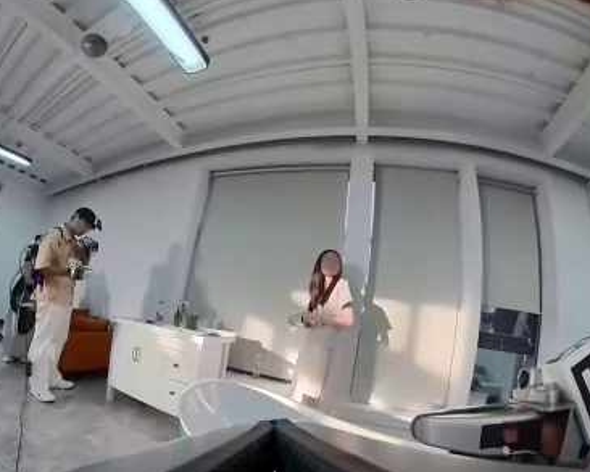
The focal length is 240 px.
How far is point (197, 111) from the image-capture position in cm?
245.8

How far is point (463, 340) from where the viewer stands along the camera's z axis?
5.318ft

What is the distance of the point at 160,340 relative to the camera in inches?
61.64

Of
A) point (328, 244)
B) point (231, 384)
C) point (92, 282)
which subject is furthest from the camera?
point (92, 282)

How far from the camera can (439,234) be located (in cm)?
206.2

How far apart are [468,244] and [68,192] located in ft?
19.550

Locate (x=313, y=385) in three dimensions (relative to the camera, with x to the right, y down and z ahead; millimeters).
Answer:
(134, 923, 1325)

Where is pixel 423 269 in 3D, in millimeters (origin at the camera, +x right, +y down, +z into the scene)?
(1097, 248, 1979)

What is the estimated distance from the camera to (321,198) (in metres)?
2.451

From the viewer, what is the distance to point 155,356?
1.527 meters

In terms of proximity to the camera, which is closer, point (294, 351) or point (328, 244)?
point (294, 351)

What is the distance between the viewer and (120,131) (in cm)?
264.9

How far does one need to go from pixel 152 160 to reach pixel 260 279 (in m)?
2.131

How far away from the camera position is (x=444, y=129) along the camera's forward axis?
204.4 cm

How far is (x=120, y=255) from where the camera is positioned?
2680mm

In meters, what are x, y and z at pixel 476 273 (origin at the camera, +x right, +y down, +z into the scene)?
(1.481, 0.226, 1.767)

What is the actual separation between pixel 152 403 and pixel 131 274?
5.448 feet

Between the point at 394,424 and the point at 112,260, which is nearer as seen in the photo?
the point at 394,424

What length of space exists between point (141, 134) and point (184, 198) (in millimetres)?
1093

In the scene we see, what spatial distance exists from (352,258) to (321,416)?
1326 millimetres

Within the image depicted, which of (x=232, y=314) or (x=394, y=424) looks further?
(x=232, y=314)

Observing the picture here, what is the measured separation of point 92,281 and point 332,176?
10.920 feet

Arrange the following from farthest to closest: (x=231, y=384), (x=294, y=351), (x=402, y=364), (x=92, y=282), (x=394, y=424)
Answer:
(x=92, y=282), (x=294, y=351), (x=402, y=364), (x=394, y=424), (x=231, y=384)
